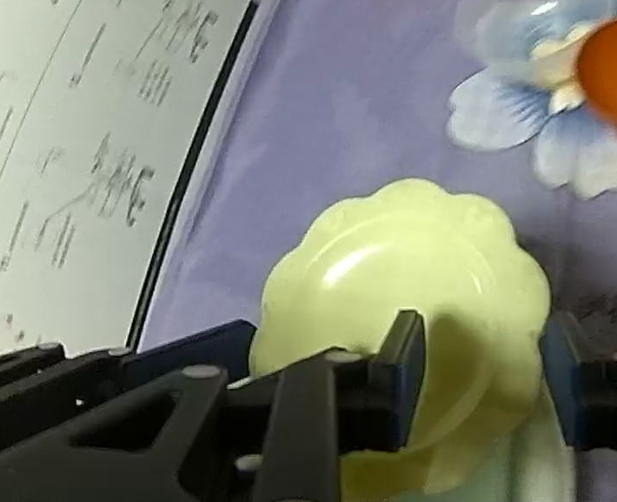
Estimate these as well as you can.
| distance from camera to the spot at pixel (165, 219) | 47 centimetres |
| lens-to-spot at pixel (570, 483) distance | 19 centimetres |
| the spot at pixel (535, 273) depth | 15 centimetres |
